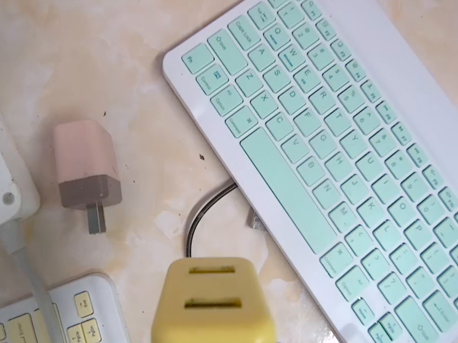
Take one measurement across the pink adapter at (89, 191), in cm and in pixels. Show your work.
Physical size ≈ 6.2 cm
Edges: (78, 120), (97, 233)
Size in pixels = √((97 − 78)² + (233 − 120)²) = 115 px
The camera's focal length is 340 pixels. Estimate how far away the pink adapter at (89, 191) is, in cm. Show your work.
Distance = focal length × physical size ÷ size in pixels = 340 × 6.2 ÷ 115 = 18.3 cm
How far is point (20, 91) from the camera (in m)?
0.232
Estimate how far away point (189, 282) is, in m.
0.083
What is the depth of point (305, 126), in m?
0.227
